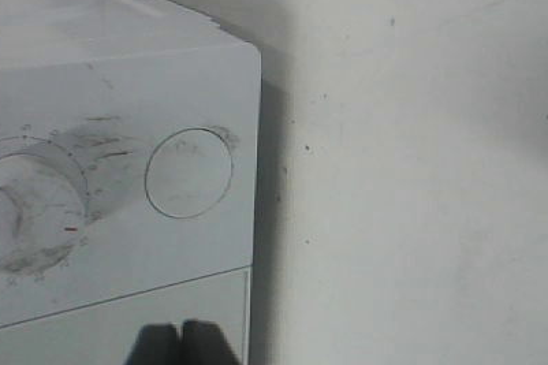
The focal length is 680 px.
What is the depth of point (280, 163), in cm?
28.0
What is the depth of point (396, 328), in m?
0.23
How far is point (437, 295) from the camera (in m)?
0.21
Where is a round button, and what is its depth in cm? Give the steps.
Location: (190, 175)
Edge pixels: (188, 130), (188, 218)
Size in pixels = 218 - 130 = 88 px
Physical size ≈ 3.4 cm
Distance = focal length * physical size / size in pixels = 680 * 3.4 / 88 = 26.3 cm
